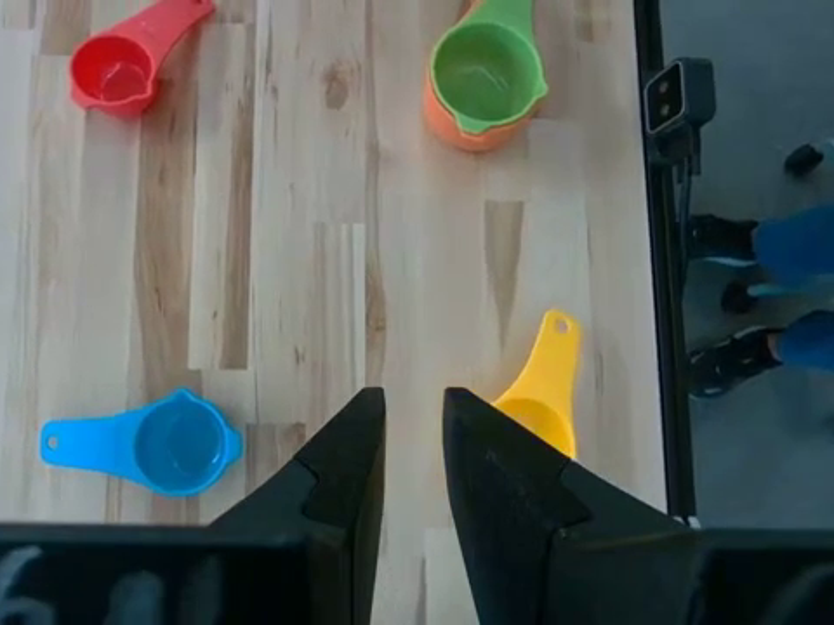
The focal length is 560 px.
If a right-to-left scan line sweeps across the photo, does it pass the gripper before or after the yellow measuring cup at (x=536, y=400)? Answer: After.
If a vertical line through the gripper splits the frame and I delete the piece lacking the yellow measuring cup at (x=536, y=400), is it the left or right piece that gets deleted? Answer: Left.
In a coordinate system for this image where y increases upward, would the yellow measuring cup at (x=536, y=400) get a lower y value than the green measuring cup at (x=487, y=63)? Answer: Yes.
